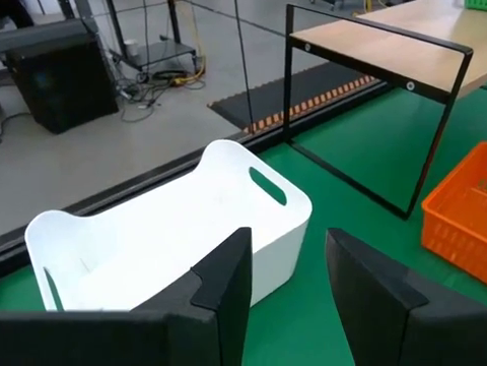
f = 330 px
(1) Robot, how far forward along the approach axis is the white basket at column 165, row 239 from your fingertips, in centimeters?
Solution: Roughly 20.0 cm
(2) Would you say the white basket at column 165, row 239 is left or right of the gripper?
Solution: Left
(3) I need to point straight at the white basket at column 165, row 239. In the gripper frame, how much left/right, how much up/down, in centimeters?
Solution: 10.6 cm left and 11.0 cm down
